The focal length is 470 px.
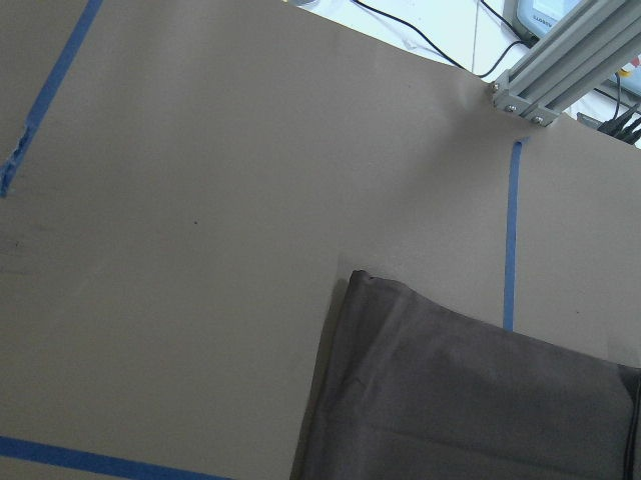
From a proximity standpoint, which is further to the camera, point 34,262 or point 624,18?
point 624,18

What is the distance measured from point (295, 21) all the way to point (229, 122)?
0.130 m

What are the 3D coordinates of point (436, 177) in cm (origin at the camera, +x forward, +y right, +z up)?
(42.3, 10.5, 5.9)

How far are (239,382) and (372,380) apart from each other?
0.097m

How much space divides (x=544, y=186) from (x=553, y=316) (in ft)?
0.427

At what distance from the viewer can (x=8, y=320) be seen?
0.288 m

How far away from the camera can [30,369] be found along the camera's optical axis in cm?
28.4

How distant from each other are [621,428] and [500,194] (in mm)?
226

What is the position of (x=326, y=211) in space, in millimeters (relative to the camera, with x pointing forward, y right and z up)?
(379, 4, 25)

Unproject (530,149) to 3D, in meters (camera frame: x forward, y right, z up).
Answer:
(0.469, 0.211, 0.094)

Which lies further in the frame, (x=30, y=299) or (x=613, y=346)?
(x=613, y=346)

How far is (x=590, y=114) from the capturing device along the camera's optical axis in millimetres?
677

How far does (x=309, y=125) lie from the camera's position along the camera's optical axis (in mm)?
400

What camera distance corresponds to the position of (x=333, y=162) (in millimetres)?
395

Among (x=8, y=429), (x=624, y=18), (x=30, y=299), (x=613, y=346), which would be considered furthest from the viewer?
(x=613, y=346)

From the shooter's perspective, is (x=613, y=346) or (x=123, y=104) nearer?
(x=123, y=104)

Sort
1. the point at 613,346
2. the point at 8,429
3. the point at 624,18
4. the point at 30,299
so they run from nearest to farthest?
1. the point at 8,429
2. the point at 30,299
3. the point at 624,18
4. the point at 613,346

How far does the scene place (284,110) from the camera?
39.7 centimetres

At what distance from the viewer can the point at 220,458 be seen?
299 millimetres

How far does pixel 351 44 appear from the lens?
1.450 feet

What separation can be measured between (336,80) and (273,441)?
1.004ft

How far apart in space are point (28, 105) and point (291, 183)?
7.81 inches

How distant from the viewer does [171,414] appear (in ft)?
0.981
